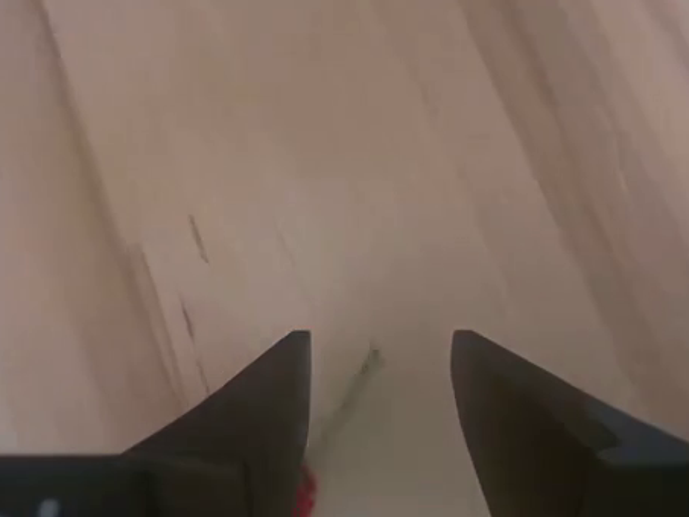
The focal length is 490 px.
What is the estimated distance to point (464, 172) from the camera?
133 millimetres

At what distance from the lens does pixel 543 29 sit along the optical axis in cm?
13.7

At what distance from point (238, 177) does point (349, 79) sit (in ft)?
0.14

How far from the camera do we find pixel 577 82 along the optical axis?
134 millimetres

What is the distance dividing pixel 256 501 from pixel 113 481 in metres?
0.03

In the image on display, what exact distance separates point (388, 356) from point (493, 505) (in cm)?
4.8

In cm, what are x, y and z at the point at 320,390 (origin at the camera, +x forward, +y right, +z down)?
(12.7, -0.6, 3.4)

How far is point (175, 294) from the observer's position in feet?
0.44

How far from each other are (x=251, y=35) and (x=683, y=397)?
15.1 centimetres

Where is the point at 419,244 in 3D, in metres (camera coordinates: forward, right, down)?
(0.131, 0.020, -0.004)

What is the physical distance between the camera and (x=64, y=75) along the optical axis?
0.480ft

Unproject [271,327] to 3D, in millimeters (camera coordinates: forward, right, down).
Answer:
(131, -19, 18)

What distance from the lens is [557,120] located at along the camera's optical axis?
13.3 centimetres

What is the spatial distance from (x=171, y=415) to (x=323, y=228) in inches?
2.52

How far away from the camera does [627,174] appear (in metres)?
0.13

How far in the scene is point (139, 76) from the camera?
144mm

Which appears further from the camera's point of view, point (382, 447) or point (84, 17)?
point (84, 17)

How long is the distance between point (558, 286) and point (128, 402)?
4.62 inches

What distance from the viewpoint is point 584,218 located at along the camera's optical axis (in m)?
0.13

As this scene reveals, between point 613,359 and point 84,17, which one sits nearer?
point 613,359
